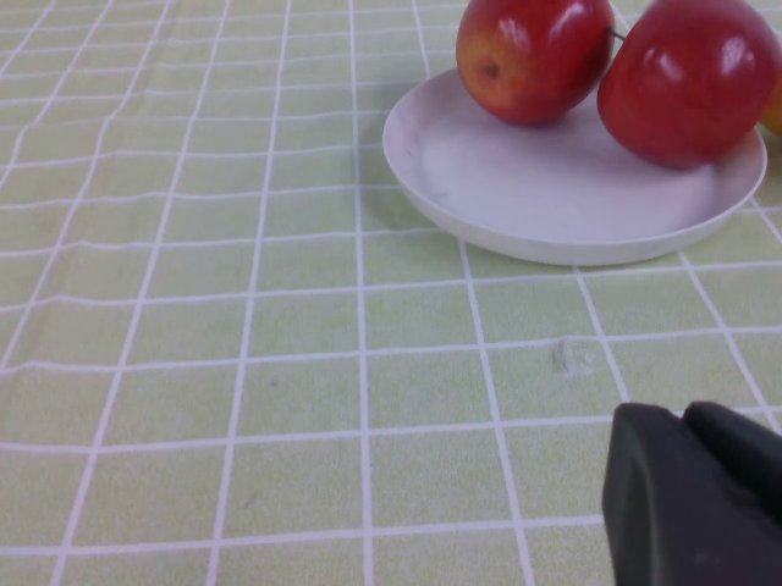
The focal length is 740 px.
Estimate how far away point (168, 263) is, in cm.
34.5
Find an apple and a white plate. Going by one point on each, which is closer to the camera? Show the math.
Apple: pixel (688, 82), depth ≈ 32.6 cm
White plate: pixel (555, 195), depth ≈ 36.6 cm
Comparison: 32.6 < 36.6
Closer: apple
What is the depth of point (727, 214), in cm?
31.6
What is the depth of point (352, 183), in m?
0.39
